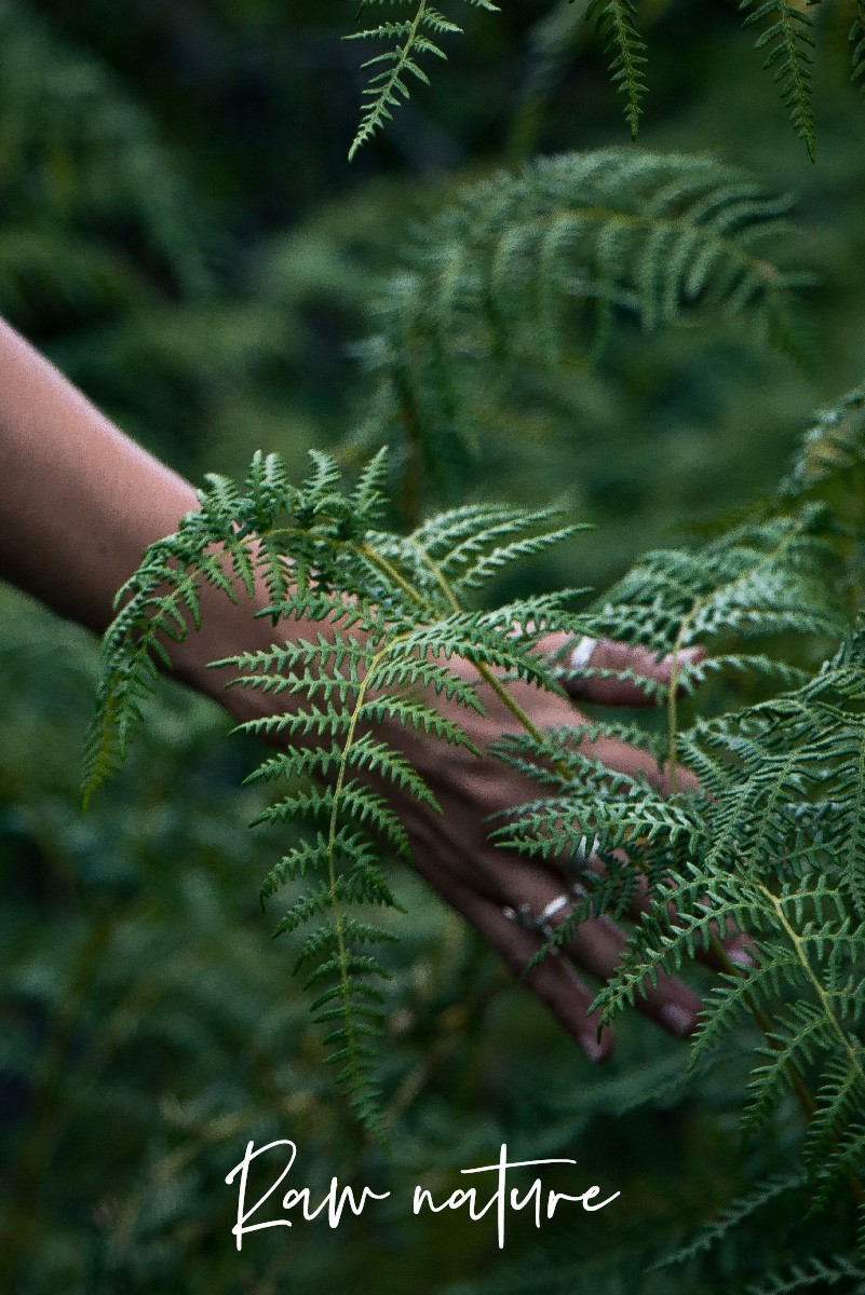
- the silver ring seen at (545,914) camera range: 57.4 cm
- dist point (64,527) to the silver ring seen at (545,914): 19.7 cm
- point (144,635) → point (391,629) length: 7.0 cm
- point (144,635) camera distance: 50.9 cm
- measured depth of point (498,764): 57.1 cm
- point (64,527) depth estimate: 58.1 cm
